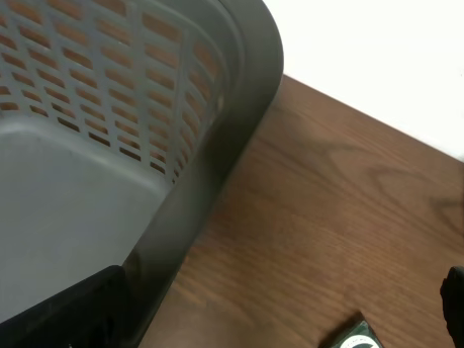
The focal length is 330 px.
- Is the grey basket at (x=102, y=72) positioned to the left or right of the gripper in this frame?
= left
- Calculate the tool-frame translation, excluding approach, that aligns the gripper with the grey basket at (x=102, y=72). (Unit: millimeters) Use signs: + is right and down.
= (-142, -28)
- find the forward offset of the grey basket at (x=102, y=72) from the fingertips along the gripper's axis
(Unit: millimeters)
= 196
